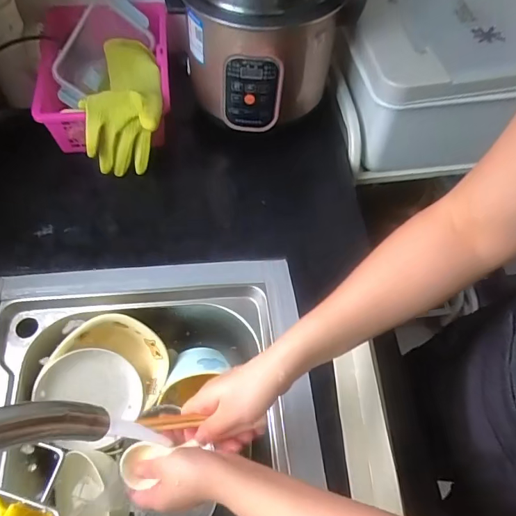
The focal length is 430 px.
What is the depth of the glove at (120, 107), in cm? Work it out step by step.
Edge pixels: (139, 42), (101, 173)
Actual span ≈ 21.6 cm
Apparent span = √((139 − 101)² + (173 − 42)²) = 136 px
Depth = focal length × actual span / apparent span = 430 × 21.6 / 136 = 68.3 cm
